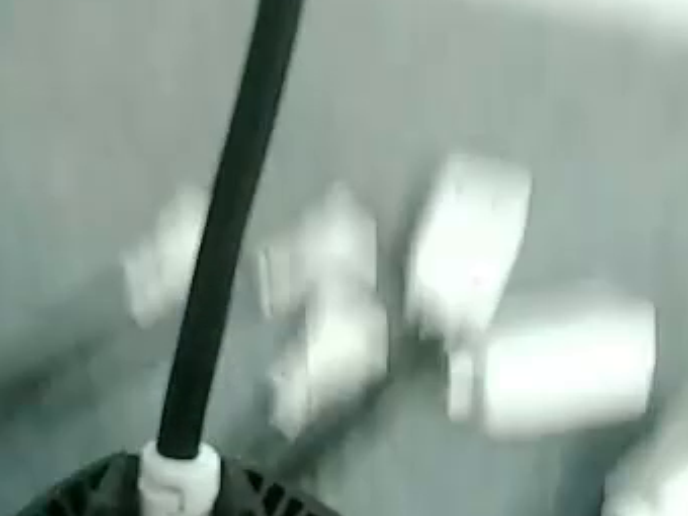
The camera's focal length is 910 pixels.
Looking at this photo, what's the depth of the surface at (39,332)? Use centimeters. Approx. 27.4 cm
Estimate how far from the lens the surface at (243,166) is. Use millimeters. Approx. 115 mm
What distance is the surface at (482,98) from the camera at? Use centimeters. Approx. 35.9 cm
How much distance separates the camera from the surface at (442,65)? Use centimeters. Approx. 36.8 cm
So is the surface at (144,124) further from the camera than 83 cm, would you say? Nope
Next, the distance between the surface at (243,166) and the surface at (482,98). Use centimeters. Approx. 25.7 cm
